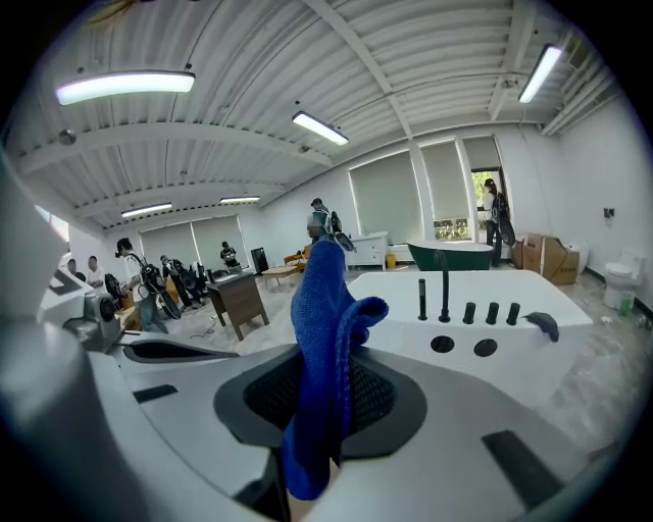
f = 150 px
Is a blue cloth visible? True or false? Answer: true
